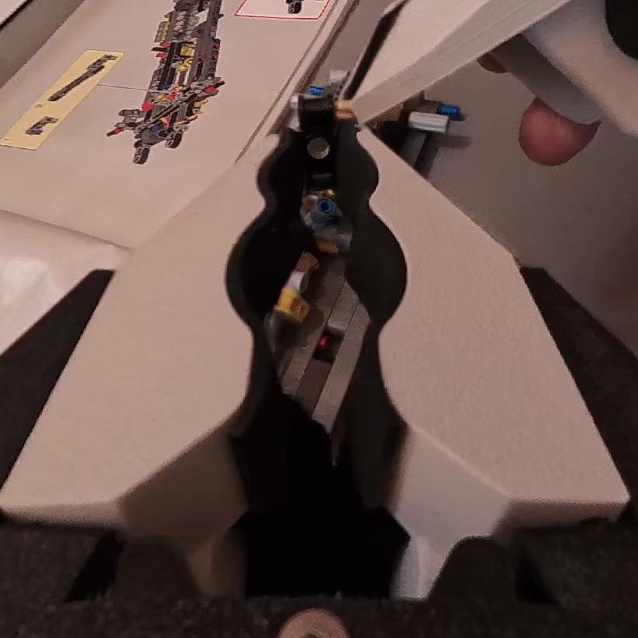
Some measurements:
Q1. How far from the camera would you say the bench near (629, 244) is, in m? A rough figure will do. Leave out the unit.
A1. 0.22

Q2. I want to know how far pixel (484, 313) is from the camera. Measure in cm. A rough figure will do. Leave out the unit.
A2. 9

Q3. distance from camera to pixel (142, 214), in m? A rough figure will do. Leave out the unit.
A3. 0.28

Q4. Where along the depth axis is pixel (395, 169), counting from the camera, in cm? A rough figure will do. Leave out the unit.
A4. 11

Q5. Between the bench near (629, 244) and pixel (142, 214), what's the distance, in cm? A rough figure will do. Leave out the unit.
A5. 20

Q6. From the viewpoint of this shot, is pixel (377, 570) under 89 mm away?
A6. no

